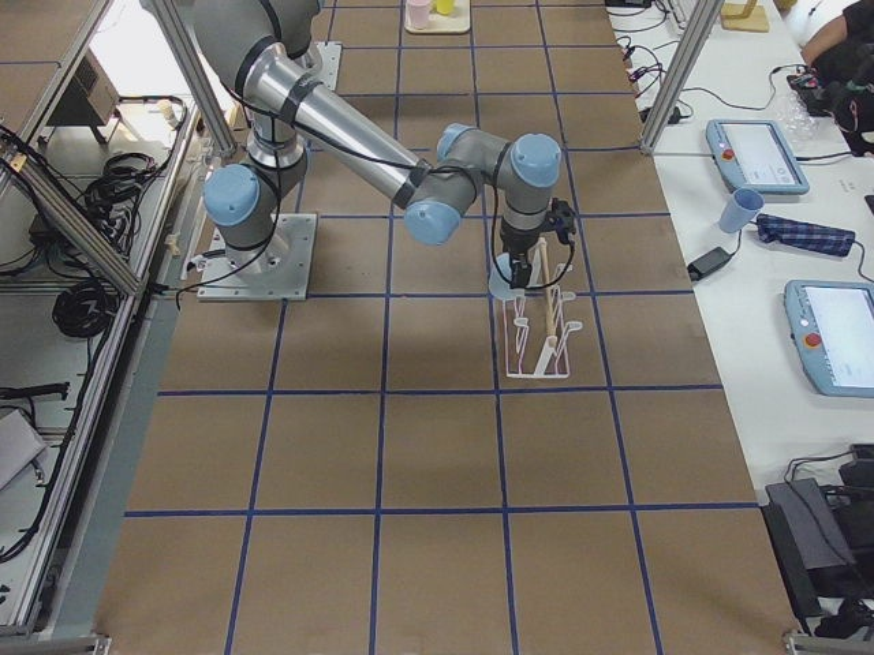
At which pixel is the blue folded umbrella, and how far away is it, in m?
(818, 238), 1.303 m
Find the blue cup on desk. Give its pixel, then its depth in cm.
(743, 204), 131.2 cm
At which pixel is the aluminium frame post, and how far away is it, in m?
(699, 30), 1.102 m
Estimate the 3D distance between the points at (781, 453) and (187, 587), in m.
1.198
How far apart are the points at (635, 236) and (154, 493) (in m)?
1.206
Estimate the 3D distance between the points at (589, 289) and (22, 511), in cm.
181.6
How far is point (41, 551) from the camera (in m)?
1.520
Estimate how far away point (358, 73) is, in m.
1.600
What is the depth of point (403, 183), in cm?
72.8
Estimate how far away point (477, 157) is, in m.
0.779
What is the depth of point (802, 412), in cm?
111.3
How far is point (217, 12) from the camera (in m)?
0.670
